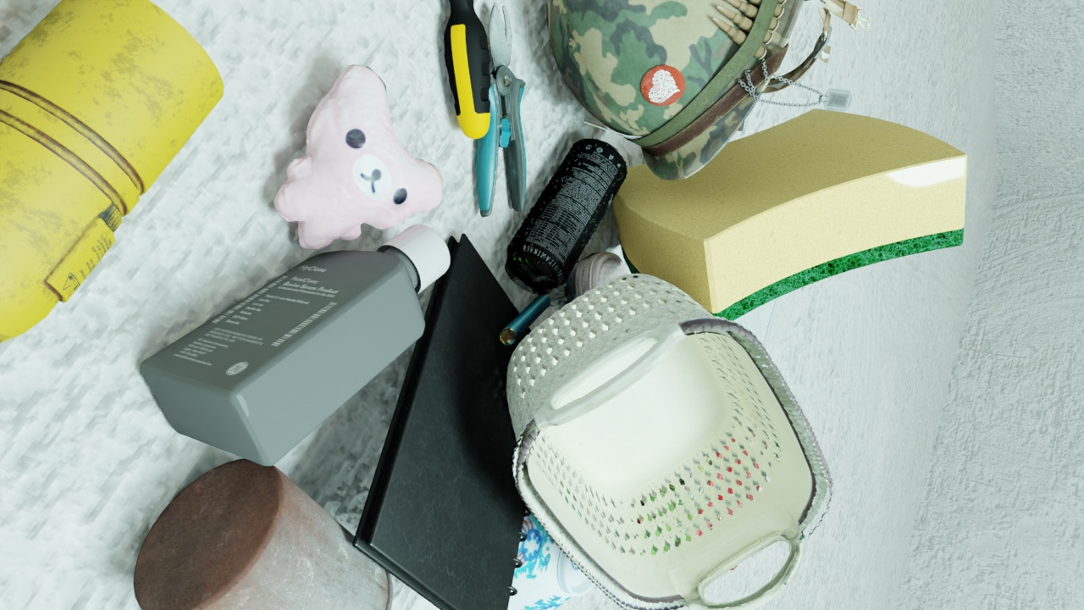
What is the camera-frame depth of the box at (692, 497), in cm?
80.5
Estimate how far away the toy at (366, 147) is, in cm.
44.9
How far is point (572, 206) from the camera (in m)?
0.60
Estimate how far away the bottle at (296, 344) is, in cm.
42.9
